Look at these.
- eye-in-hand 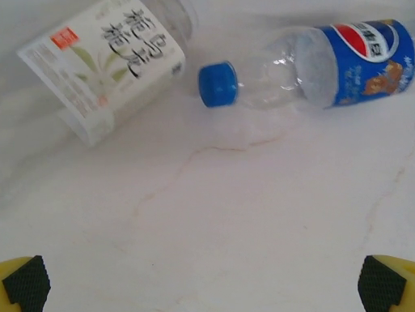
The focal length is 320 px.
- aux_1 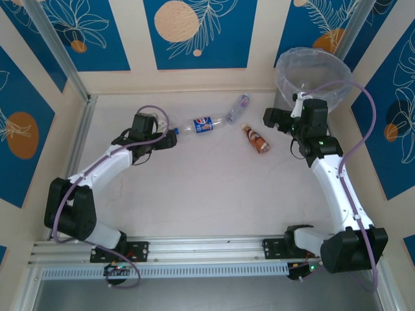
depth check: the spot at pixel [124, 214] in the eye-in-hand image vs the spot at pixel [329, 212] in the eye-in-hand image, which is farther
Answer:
the spot at pixel [329, 212] in the eye-in-hand image
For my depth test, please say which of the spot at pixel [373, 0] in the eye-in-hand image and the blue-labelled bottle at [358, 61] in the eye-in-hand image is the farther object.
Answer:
the spot at pixel [373, 0] in the eye-in-hand image
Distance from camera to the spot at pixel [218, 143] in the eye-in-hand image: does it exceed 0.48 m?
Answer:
nope
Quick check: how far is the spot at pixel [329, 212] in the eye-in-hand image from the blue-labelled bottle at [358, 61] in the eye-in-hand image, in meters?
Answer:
0.118 m
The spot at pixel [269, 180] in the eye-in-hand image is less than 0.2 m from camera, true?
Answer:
nope
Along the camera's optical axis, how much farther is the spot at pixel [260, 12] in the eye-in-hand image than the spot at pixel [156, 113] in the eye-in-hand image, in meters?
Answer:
0.049 m
